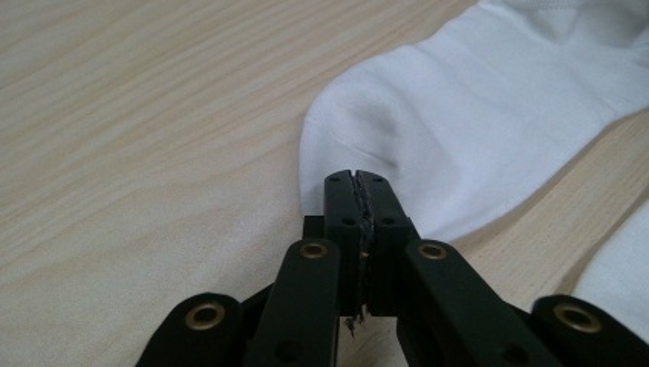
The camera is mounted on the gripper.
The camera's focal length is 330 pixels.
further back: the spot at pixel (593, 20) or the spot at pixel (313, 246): the spot at pixel (593, 20)
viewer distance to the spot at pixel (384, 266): 0.075 metres
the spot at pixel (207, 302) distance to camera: 0.062 metres
